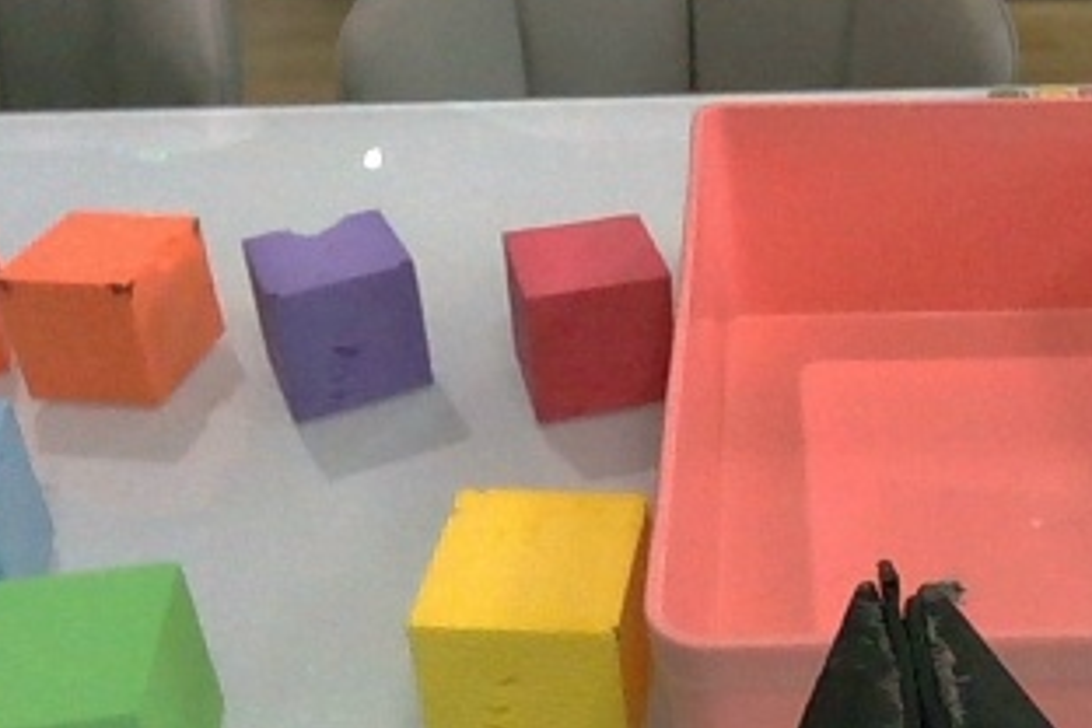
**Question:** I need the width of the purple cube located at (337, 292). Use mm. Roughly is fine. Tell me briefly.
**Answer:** I'd say 63 mm.

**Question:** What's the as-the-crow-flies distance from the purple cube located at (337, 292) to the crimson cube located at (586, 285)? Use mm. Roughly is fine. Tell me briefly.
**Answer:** About 100 mm, straight-line.

